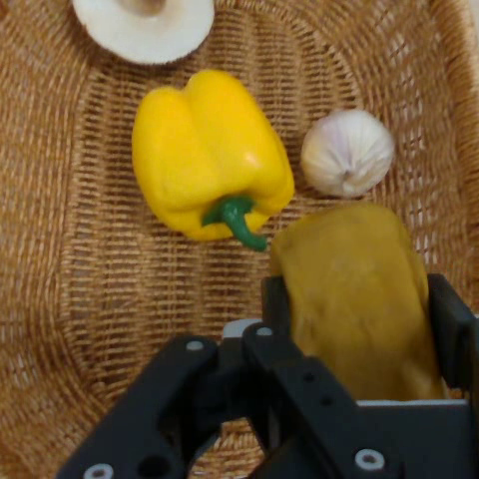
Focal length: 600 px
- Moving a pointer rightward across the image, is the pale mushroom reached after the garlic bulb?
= no
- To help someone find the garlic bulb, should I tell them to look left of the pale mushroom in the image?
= no
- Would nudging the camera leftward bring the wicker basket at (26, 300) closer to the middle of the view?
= yes
